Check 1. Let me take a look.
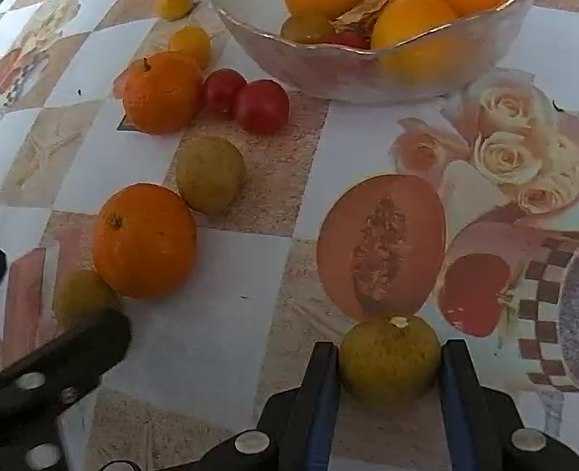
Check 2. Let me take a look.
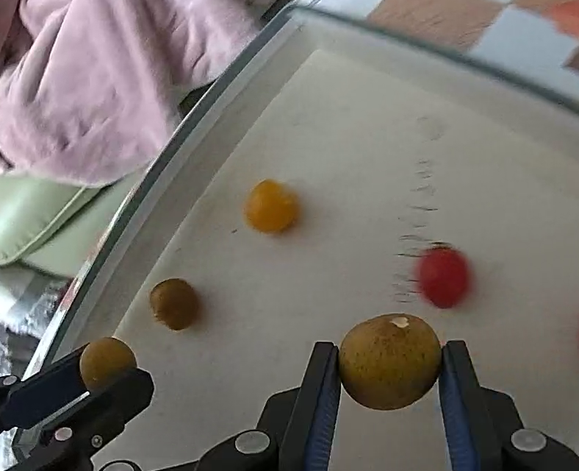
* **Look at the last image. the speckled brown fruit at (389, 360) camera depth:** 10.2 centimeters
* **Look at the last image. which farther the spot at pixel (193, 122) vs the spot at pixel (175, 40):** the spot at pixel (175, 40)
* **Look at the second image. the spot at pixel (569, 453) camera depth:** 6.1 centimeters
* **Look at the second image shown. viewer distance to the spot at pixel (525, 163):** 15.9 centimeters
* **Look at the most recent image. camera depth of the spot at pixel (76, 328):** 22.0 centimeters
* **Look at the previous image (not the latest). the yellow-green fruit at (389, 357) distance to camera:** 10.1 centimeters
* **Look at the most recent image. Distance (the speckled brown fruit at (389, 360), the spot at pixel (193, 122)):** 15.5 centimeters
